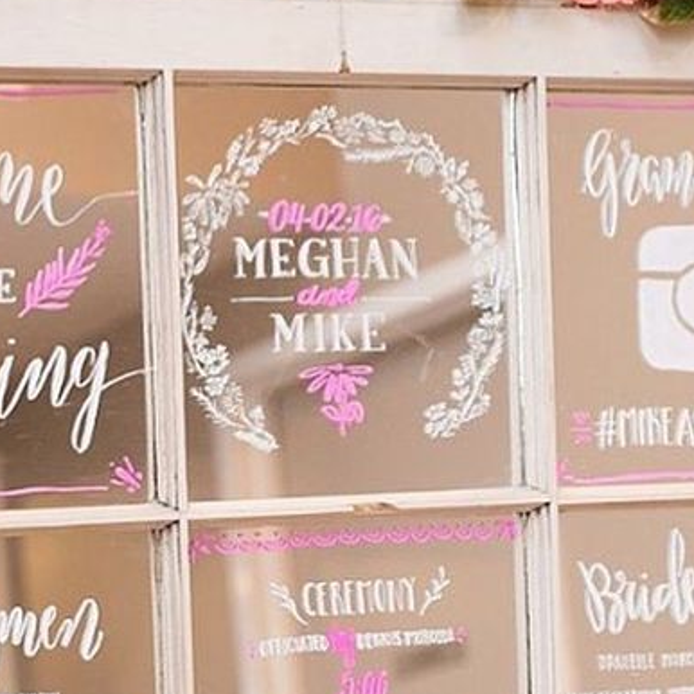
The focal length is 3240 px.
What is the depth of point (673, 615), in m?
2.642
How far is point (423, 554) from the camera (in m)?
2.568
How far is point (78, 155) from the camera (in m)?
2.468
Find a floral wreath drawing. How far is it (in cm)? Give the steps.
Position in the image: (353, 148)
Endpoints: (184, 249), (504, 270)
Size in the image = √((504 − 184)² + (270 − 249)²) = 321 px
Physical size ≈ 25.0 cm
Depth = focal length × physical size ÷ size in the image = 3240 × 25.0 ÷ 321 = 252.3 cm
